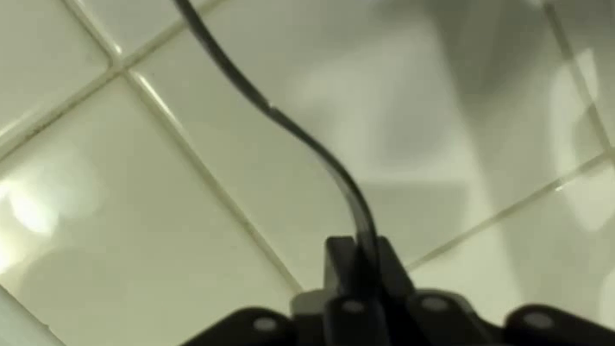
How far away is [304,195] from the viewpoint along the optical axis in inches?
8.41

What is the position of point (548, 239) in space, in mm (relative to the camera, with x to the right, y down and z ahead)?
(84, 24, 232)

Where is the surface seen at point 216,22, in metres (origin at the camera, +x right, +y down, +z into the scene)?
(-0.027, -0.044, 0.186)

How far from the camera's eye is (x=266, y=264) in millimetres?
223

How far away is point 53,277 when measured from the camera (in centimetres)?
21.3

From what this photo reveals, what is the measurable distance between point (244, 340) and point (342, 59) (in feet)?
0.352

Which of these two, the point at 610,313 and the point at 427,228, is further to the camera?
the point at 610,313

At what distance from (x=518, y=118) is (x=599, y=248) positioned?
64 mm

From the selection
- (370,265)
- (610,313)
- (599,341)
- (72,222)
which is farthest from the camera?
(610,313)

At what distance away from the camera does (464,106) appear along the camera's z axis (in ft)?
0.677

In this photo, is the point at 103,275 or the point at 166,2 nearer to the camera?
the point at 166,2

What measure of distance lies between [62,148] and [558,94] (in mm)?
157

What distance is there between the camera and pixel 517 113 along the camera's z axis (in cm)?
20.9

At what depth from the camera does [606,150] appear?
0.721ft

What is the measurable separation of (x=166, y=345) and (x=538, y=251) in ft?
0.459

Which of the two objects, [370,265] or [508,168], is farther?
[508,168]

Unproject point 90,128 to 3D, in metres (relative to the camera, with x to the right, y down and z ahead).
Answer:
(-0.068, -0.014, 0.194)

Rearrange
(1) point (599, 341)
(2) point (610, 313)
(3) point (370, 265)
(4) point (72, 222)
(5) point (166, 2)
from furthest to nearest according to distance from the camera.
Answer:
(2) point (610, 313), (4) point (72, 222), (5) point (166, 2), (3) point (370, 265), (1) point (599, 341)

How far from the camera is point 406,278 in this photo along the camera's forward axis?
0.146 meters

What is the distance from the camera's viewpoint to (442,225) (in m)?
0.224

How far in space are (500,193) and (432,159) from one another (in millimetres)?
29

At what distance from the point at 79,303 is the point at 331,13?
0.434 ft

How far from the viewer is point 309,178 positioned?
0.211 metres
